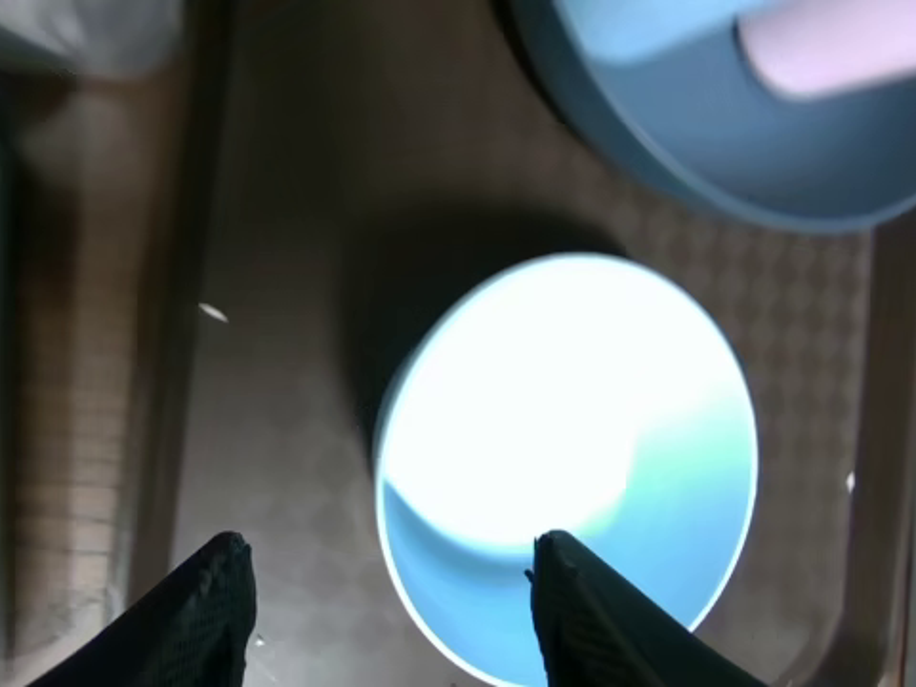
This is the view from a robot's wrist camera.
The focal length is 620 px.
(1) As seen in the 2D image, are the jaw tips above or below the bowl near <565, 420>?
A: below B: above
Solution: A
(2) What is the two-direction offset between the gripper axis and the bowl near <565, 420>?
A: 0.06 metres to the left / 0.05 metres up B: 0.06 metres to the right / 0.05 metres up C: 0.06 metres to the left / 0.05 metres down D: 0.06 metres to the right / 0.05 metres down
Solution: D
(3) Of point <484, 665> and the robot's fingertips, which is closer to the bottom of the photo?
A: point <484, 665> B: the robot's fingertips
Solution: A
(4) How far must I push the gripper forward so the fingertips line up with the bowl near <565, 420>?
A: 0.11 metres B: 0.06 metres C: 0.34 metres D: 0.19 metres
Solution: A
